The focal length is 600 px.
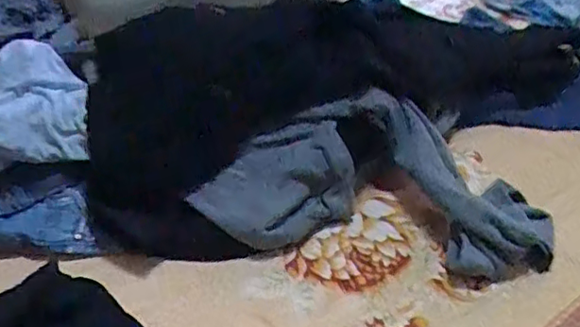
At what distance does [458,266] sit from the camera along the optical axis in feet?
2.26

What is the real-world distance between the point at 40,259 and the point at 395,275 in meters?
0.39

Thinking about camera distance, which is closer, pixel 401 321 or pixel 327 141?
pixel 401 321

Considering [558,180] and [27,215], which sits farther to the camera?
[558,180]

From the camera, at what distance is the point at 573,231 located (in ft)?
2.48

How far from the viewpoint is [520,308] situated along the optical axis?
0.66 m

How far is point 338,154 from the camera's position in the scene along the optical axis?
742mm

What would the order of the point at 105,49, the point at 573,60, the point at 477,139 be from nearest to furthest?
the point at 105,49 → the point at 477,139 → the point at 573,60

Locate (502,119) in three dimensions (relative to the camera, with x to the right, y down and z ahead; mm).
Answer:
(326, -68, 925)

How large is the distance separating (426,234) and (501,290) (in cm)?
10.8

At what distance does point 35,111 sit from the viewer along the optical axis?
707mm

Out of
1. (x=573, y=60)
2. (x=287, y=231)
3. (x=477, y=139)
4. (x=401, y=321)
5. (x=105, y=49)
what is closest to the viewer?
(x=401, y=321)

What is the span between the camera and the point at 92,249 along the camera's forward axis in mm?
663

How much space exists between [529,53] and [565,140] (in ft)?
0.76

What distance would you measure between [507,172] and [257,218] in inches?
14.75

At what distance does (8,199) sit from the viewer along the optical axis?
0.70 metres

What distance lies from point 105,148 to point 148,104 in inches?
3.09

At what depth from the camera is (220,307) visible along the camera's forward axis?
63.6 cm

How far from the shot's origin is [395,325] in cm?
64.3

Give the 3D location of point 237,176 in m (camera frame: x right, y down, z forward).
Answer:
(-0.061, 0.015, 0.699)

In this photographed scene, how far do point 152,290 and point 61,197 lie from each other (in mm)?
171

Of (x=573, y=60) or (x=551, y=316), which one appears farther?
(x=573, y=60)

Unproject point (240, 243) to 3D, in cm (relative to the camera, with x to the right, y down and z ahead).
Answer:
(-5.8, 9.3, 69.8)
